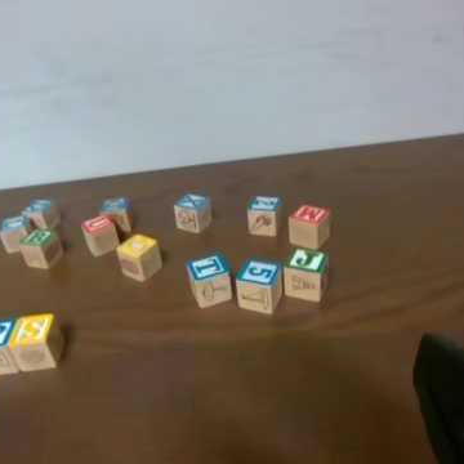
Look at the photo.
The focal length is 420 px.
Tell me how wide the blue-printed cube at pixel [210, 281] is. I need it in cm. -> 3.3
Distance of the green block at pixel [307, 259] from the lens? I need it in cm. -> 34.4
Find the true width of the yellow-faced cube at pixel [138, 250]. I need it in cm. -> 3.8
